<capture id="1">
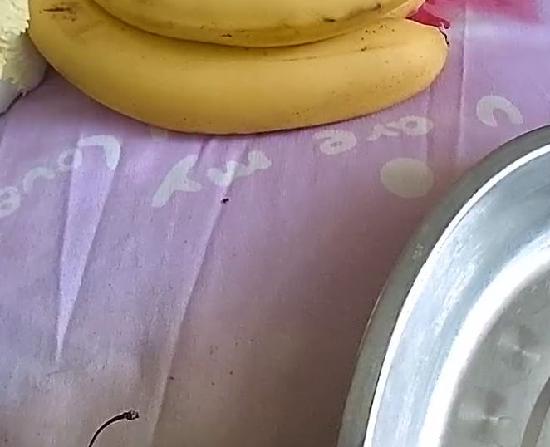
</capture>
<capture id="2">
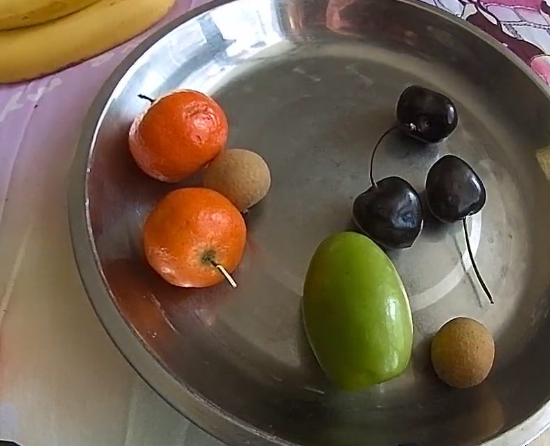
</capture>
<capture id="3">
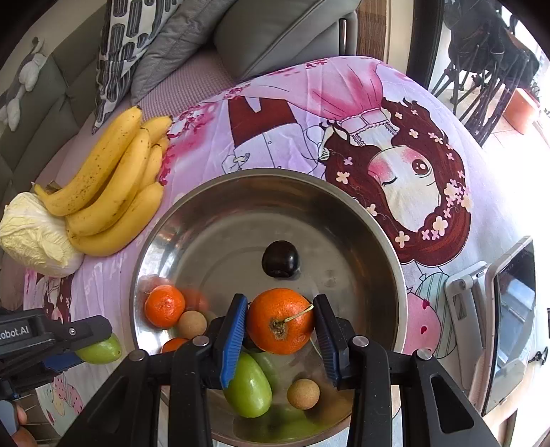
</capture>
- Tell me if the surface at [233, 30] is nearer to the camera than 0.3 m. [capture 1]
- Yes
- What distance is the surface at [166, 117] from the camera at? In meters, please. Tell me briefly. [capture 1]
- About 0.189 m from the camera.
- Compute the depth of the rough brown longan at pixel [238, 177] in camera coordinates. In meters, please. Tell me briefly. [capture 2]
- Around 0.164 m.
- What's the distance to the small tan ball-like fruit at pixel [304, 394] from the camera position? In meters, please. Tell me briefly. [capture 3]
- It's about 0.122 m away.
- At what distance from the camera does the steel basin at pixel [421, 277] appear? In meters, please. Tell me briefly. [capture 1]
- I'd estimate 0.128 m.
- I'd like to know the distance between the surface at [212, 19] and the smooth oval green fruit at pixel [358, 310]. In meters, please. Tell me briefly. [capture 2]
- Straight line: 0.160 m.
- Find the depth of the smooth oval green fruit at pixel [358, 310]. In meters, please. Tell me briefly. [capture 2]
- 0.129 m from the camera.
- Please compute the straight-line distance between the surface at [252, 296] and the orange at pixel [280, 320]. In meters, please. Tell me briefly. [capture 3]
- Best guess: 0.084 m.
